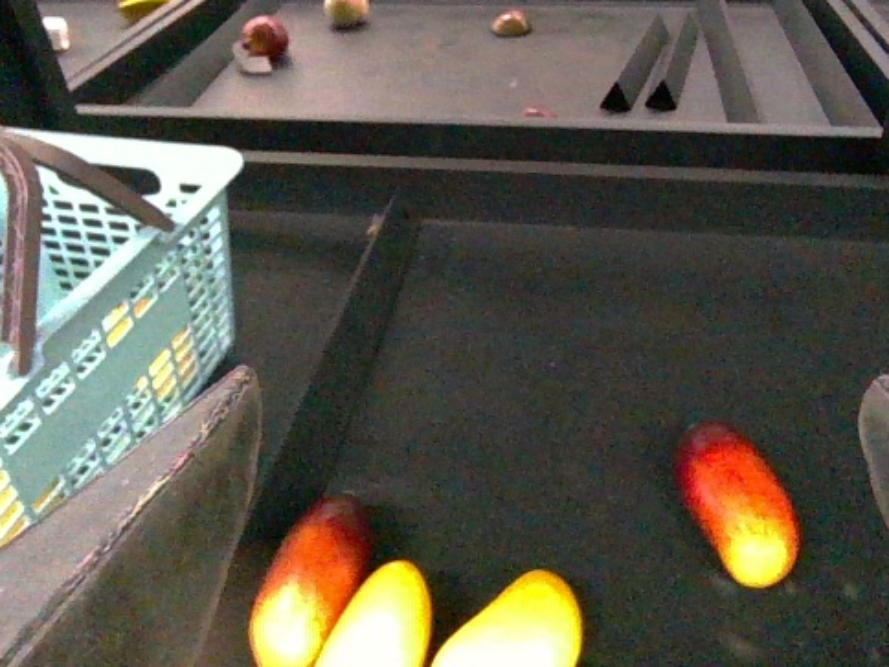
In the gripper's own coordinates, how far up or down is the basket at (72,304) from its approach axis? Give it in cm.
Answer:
down: 17.8
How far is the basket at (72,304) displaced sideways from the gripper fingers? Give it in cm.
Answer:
left: 26.0
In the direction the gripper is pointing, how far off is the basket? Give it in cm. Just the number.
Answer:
27.1
